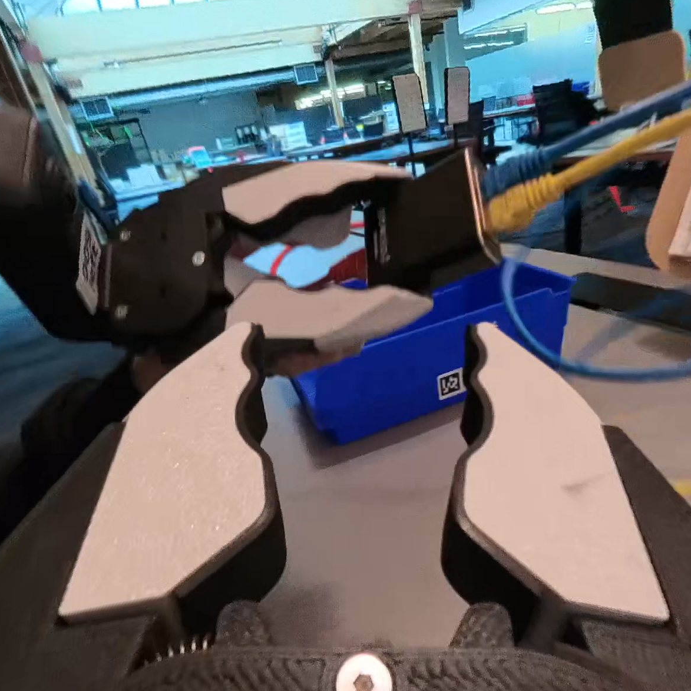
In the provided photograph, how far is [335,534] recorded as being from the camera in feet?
1.215

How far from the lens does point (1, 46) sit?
4.238 metres

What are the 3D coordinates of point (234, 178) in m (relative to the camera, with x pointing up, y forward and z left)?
(0.081, 0.238, 0.053)

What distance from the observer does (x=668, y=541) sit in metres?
0.067

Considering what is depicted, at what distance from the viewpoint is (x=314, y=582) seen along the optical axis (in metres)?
0.332

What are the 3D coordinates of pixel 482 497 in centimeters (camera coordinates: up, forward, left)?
(-2.5, 7.4, -2.2)

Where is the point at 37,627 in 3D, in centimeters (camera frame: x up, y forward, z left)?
(-3.5, 5.9, 3.8)

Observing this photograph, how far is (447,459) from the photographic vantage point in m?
0.420

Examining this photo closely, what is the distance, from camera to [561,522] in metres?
0.070

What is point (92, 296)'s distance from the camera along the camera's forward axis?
21.5 centimetres

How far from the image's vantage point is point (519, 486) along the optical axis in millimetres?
76

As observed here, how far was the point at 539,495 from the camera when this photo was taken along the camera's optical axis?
0.244ft
